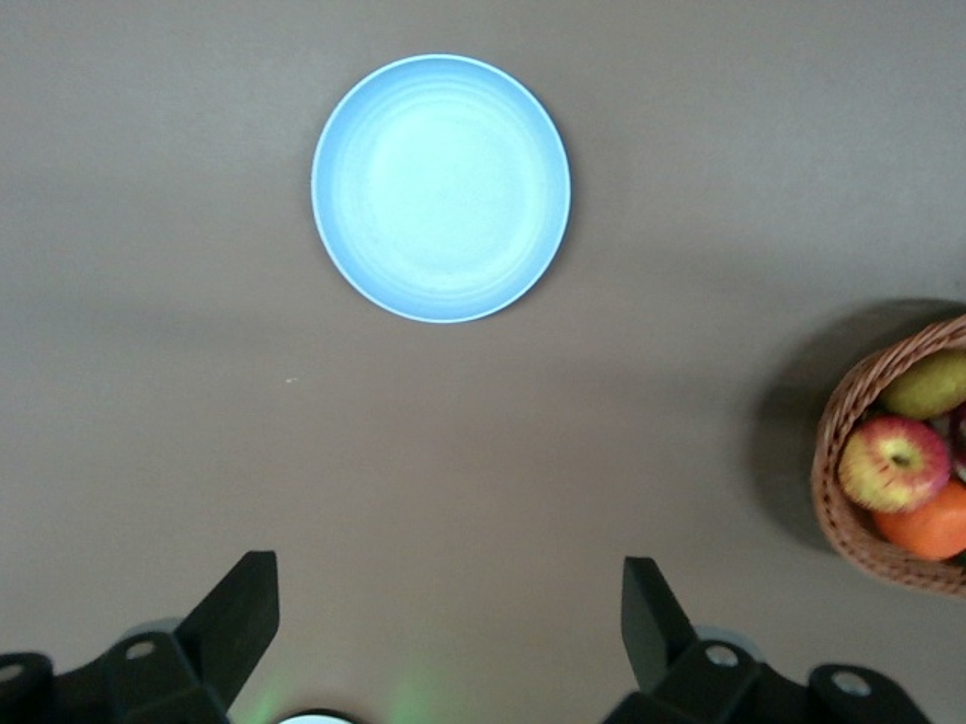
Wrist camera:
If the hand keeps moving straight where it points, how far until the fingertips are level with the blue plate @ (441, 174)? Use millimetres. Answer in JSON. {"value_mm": 316}
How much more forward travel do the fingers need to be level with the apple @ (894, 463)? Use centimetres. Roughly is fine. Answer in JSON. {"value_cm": 27}
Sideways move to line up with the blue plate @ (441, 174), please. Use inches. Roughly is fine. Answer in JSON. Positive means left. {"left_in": 1}
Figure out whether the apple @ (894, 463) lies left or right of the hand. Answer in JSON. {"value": "right"}
